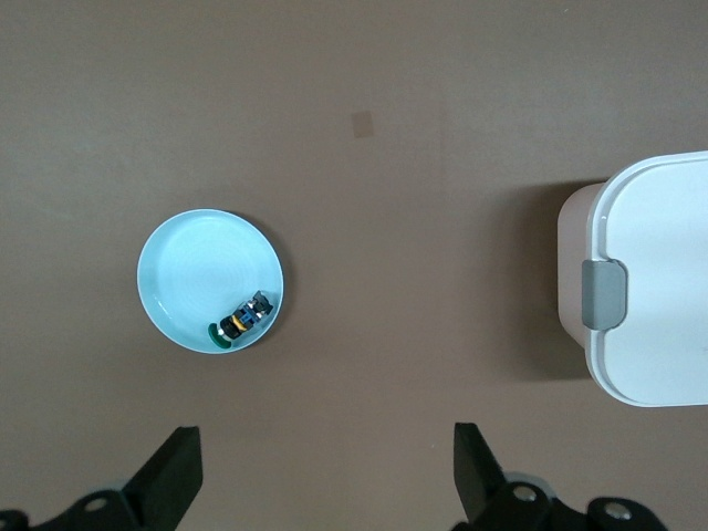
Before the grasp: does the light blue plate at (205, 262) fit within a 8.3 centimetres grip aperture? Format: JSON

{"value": false}

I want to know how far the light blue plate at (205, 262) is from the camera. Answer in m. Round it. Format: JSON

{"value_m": 0.55}

